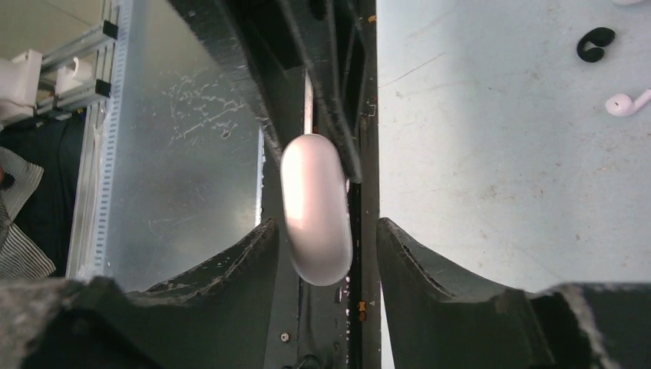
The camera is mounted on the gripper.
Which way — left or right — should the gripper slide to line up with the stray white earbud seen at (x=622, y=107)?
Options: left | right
right

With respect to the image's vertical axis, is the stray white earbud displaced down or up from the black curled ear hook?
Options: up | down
down

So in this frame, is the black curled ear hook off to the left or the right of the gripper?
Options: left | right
right

